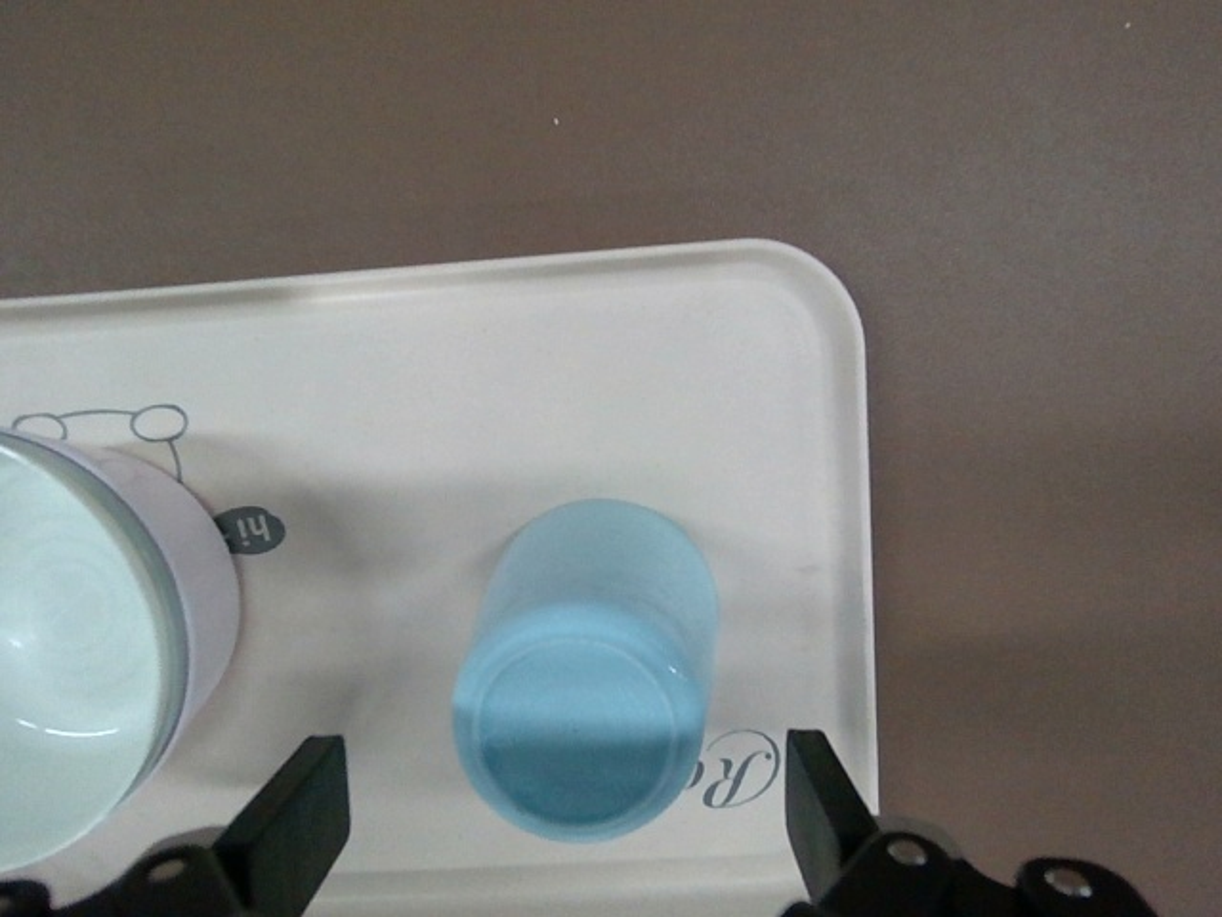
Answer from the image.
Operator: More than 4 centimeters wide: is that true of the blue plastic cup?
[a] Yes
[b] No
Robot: [a]
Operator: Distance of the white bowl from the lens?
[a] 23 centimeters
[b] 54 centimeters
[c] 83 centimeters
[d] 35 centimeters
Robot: [a]
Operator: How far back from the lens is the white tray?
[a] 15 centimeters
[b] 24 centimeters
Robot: [b]
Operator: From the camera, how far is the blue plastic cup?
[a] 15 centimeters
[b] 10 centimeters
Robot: [a]
